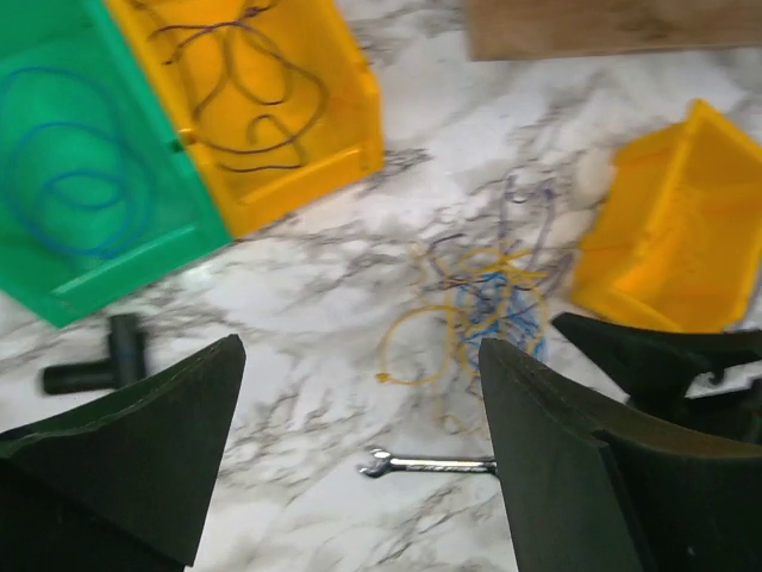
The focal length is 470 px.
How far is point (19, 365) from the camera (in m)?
0.30
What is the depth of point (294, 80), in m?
0.35
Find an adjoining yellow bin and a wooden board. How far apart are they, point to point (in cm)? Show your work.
Adjoining yellow bin: pixel (266, 86), depth ≈ 34.2 cm
Wooden board: pixel (506, 29), depth ≈ 39.1 cm
Gap across the image ≈ 20.3 cm
Depth gap = 39.1 - 34.2 = 4.9 cm
Total distance = √(gap across the image² + depth gap²) = √(20.3² + 4.9²) = 20.9 cm
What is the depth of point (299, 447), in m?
0.36
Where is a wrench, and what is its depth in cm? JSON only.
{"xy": [387, 464], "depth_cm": 37.6}
